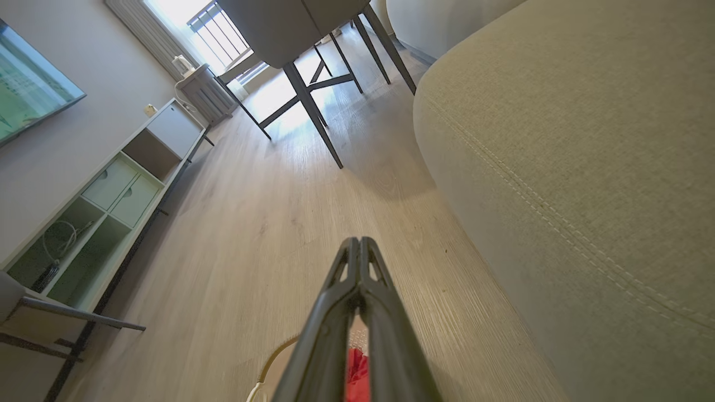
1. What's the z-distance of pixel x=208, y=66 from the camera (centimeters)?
315.0 cm
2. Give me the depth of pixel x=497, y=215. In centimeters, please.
28.7 cm
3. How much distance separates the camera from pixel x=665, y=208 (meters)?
0.154 m
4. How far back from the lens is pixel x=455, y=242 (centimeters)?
63.0 cm
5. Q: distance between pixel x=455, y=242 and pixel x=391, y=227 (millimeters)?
191 mm
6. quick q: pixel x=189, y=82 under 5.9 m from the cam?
yes
